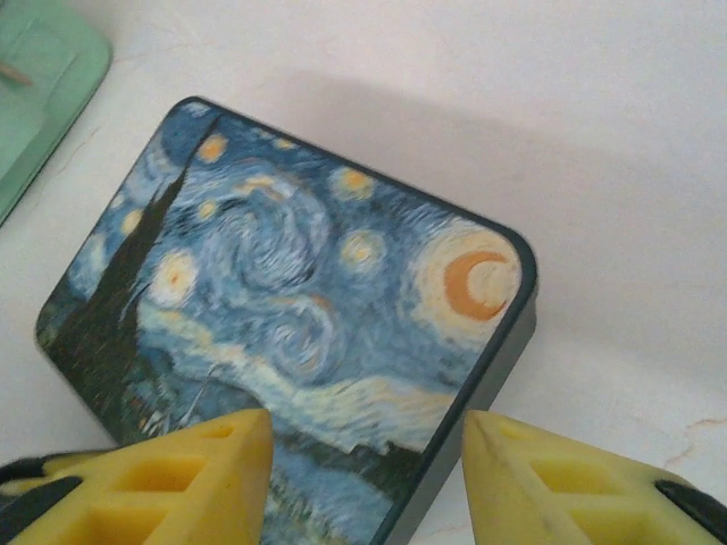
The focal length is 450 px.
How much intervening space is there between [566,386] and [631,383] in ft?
0.075

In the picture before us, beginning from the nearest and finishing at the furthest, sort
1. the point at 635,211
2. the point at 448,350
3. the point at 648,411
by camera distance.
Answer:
1. the point at 448,350
2. the point at 648,411
3. the point at 635,211

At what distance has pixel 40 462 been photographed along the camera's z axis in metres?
0.203

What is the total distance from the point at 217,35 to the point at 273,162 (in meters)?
0.226

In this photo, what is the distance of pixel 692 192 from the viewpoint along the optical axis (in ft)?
0.586

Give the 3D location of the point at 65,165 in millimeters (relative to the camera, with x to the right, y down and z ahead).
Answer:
(-237, -85, 354)

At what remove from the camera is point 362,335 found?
0.135 meters

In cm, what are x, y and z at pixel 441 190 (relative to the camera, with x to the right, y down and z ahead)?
(4.0, -4.0, 22.1)

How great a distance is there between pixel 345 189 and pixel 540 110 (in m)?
0.122

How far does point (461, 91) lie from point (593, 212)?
0.095 meters

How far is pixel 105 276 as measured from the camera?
0.183m

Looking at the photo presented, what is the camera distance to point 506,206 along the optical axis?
207 millimetres

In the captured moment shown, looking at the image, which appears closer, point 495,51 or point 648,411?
point 648,411

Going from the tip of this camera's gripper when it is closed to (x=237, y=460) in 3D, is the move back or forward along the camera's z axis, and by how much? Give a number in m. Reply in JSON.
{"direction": "back", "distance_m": 0.022}

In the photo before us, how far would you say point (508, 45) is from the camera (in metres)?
0.232

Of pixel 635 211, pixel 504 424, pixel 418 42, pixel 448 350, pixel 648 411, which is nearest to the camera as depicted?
pixel 504 424

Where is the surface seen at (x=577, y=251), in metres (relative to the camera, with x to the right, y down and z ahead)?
(0.093, -0.008, 0.189)

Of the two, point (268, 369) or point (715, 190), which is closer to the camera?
point (268, 369)

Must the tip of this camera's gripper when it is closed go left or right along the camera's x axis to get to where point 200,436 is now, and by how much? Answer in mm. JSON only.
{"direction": "left", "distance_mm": 29}

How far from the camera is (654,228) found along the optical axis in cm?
18.0

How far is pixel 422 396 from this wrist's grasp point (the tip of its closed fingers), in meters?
0.035

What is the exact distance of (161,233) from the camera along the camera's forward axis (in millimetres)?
178

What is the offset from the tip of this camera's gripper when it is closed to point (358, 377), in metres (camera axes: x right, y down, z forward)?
(-0.002, -0.002, 0.038)

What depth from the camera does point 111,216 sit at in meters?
0.193

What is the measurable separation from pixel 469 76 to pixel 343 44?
0.089 metres

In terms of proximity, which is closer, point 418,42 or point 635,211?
point 635,211

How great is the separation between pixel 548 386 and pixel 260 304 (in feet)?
0.386
